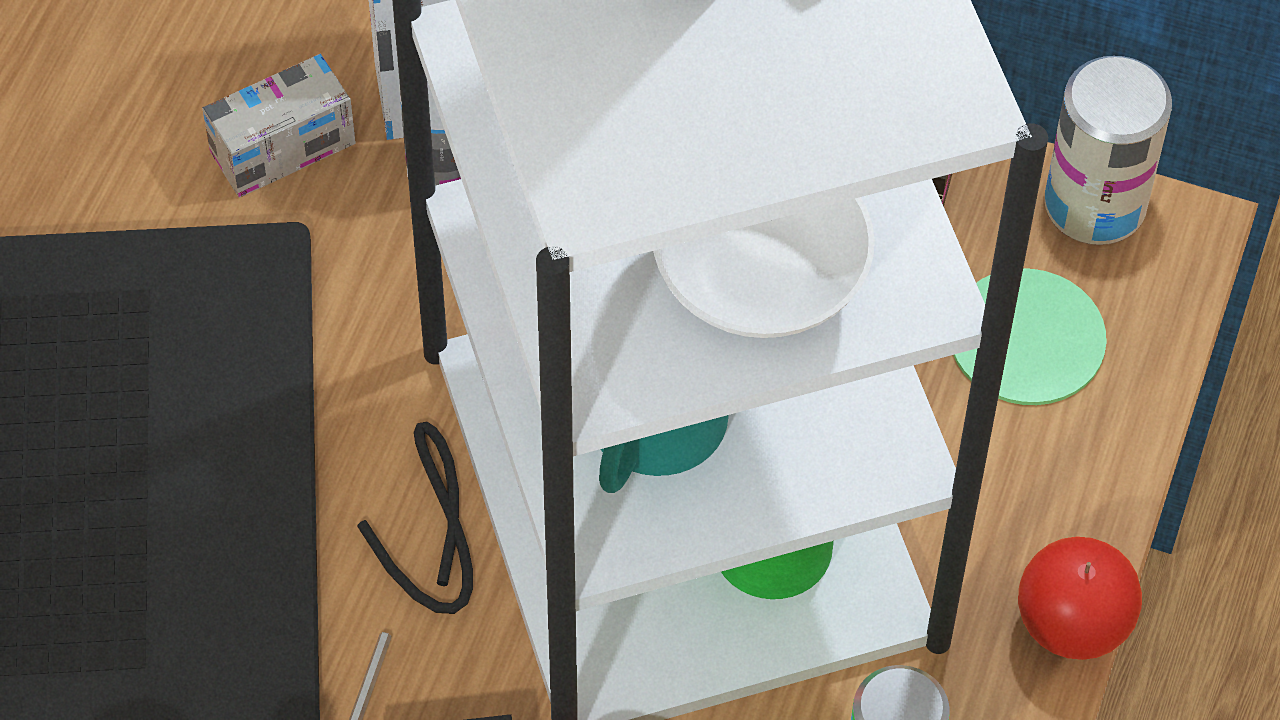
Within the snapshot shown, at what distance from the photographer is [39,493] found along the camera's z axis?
208.4 centimetres

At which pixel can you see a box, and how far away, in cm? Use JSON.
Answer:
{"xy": [279, 125], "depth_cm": 217.7}

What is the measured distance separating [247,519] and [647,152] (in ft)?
1.888

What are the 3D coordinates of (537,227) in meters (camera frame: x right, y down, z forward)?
(-0.047, -0.061, 1.580)

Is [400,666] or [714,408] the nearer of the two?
[714,408]

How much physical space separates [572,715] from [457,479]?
0.678 feet

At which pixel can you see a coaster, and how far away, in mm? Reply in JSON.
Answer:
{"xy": [1047, 341], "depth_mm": 2155}

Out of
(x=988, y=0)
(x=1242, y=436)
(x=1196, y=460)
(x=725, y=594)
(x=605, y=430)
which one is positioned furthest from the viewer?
(x=1242, y=436)

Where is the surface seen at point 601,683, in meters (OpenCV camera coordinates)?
(-0.023, 0.190, 2.021)

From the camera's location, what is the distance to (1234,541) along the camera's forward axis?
2970 mm

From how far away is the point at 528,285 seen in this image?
1756 millimetres

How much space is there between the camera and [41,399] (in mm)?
2118

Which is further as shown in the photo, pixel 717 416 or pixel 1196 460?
pixel 1196 460

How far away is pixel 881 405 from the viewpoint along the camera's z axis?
6.300 ft

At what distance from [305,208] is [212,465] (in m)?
0.201

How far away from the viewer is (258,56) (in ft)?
7.442

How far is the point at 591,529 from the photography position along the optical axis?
6.163 feet

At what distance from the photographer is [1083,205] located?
85.02 inches

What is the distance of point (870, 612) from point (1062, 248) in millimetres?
299
